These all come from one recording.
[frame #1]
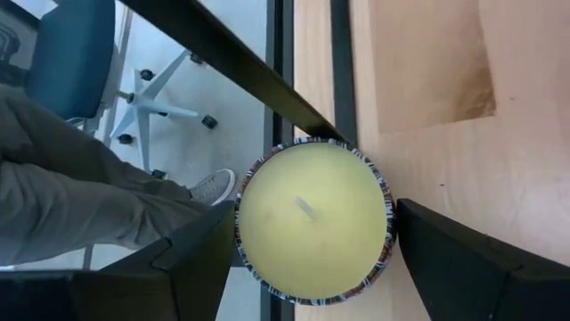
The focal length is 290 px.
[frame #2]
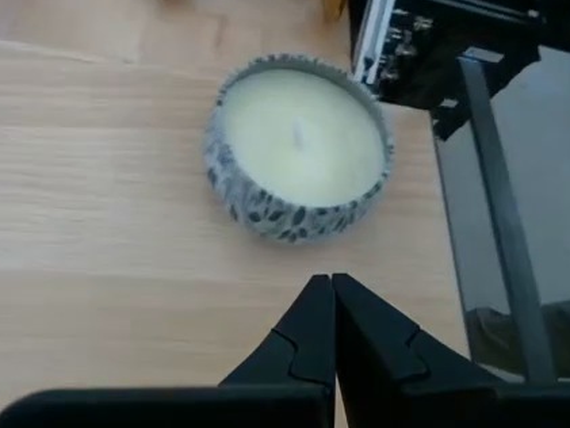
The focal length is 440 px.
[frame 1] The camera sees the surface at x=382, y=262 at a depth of 8.6 centimetres.
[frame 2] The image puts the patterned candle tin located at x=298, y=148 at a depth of 14.2 centimetres.
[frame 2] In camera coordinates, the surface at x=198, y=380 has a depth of 13.4 centimetres.
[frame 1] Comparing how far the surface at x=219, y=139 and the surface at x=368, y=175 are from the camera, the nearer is the surface at x=368, y=175.
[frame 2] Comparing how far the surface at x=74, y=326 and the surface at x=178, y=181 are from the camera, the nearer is the surface at x=74, y=326.
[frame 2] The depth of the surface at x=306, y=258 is 15.9 centimetres.
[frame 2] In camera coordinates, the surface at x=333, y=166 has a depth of 14.2 centimetres.
